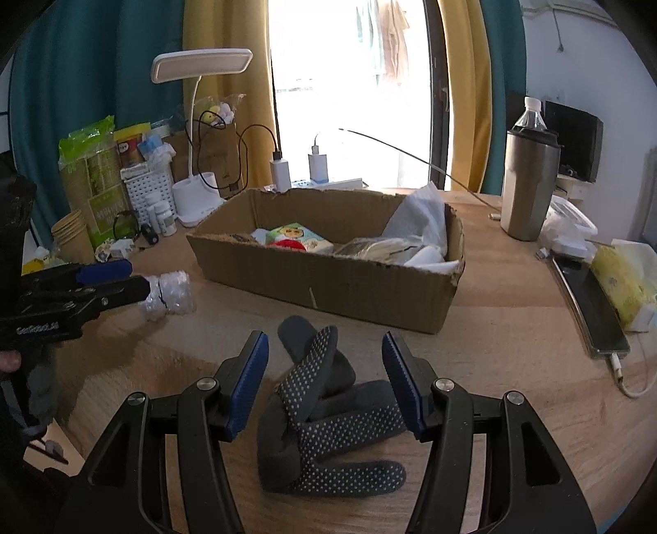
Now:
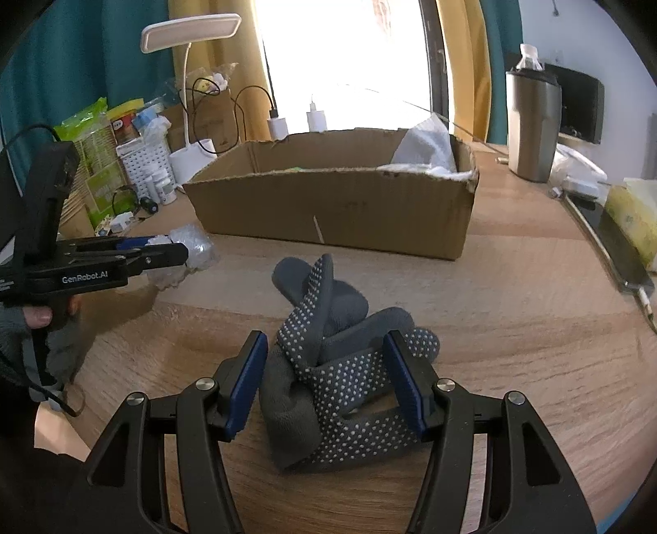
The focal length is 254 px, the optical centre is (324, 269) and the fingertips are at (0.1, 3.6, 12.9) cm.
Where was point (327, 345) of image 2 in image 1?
[318, 407]
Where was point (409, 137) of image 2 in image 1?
[405, 205]
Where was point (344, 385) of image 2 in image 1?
[324, 439]
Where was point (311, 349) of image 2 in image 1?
[306, 409]
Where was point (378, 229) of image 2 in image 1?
[367, 305]
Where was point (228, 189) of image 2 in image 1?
[231, 250]
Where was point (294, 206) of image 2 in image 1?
[292, 277]
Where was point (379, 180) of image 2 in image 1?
[372, 269]
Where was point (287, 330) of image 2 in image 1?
[289, 387]
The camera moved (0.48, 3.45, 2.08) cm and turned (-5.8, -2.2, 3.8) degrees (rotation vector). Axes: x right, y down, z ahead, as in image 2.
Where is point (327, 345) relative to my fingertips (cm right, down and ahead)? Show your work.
In image 1: (318, 407)
Lens distortion: too large to triangulate
Depth by eye ≈ 12.4 cm
Right of the camera = (x - centre x) * depth / focal length = (327 - 324) * 12.4 / 254 = 0.1 cm
Down from the camera = (y - centre y) * depth / focal length = (345 - 269) * 12.4 / 254 = 3.7 cm
From the fingertips = (right, down, depth) - fingertips = (0.1, 3.7, 12.4) - (0.1, 3.6, 12.9) = (0.0, 0.1, -0.5) cm
Would closing now pinch that exact spot? yes
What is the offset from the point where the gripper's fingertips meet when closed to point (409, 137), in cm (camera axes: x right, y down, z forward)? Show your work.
In image 1: (405, 205)
Lens distortion: too large to triangulate
Depth by eye ≈ 22.4 cm
Right of the camera ≈ 8.7 cm
Down from the camera ≈ -13.4 cm
From the fingertips = (right, down, depth) - fingertips = (8.7, -13.4, 22.4) - (0.1, 3.6, 12.9) = (8.6, -17.0, 9.5) cm
Would closing now pinch that exact spot? no
